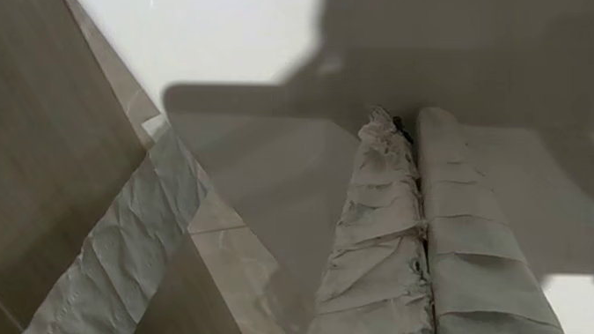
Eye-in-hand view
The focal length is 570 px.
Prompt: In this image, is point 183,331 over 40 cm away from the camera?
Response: yep

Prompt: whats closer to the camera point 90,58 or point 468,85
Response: point 468,85

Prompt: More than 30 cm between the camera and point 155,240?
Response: yep

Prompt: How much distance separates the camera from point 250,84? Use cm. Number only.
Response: 14.8

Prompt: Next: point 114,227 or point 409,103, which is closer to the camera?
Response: point 409,103

